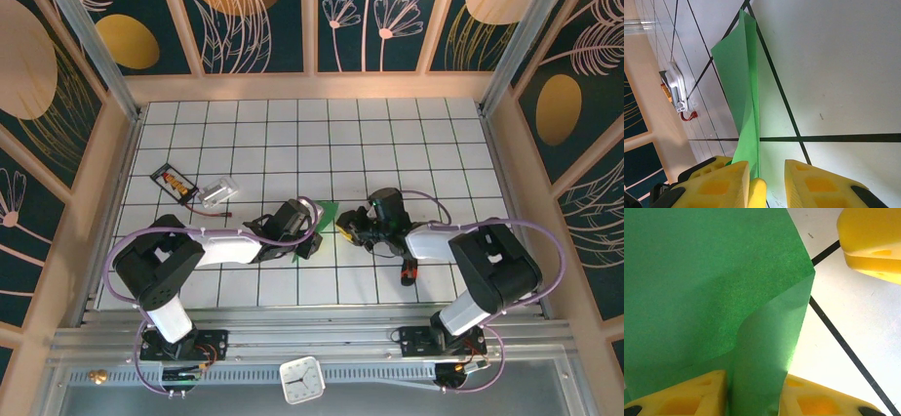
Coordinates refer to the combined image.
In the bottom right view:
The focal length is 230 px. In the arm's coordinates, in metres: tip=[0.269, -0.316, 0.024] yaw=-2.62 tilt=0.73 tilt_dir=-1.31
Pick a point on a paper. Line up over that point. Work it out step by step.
Paper: pixel (683, 256)
Spot straight below the gripper: (749, 382)
Error right in the image ≈ -0.029 m
Error up in the image ≈ 0.057 m
Image right, in the arm's axes = (cos(yaw), sin(yaw)) = (cos(-2.62), sin(-2.62)) = (-0.867, -0.498)
Image up, in the arm's axes = (-sin(yaw), cos(yaw)) = (0.498, -0.867)
Move = error right * image right + error up * image up = -0.029 * (-0.867, -0.498) + 0.057 * (0.498, -0.867) = (0.054, -0.035) m
Goal = tip + move = (0.269, -0.316) + (0.054, -0.035) = (0.323, -0.351) m
Length of the move = sqrt(0.054^2 + (-0.035)^2) = 0.064 m
Lined up already (within 0.02 m)? 0.064 >= 0.02, so no
